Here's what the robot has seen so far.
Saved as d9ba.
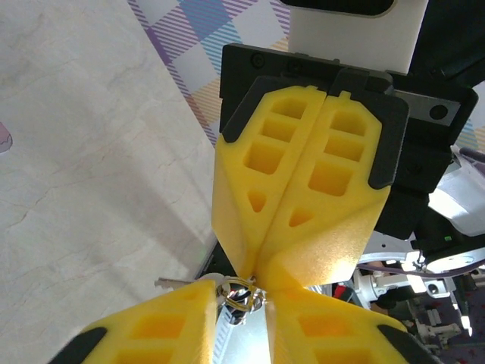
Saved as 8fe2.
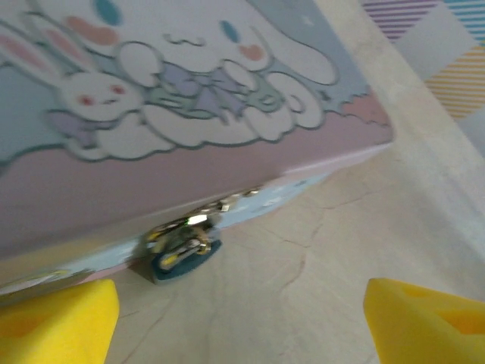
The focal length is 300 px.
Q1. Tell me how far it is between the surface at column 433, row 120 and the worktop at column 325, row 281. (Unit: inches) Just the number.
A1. 14.0

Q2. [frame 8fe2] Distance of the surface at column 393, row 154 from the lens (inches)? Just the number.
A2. 11.2

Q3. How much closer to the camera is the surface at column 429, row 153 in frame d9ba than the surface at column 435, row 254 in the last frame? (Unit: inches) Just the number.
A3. 4.7

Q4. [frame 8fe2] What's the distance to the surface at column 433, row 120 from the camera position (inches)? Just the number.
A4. 15.9

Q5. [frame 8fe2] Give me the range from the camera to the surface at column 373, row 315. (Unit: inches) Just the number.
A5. 3.5

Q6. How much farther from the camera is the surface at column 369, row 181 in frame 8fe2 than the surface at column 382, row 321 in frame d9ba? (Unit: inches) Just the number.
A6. 6.8

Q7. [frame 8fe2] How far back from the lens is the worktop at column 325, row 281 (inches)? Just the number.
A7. 6.4

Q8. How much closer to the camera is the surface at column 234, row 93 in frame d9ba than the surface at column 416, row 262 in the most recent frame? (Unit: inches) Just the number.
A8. 3.3

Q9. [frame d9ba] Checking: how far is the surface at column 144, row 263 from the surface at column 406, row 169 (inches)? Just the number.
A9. 15.4

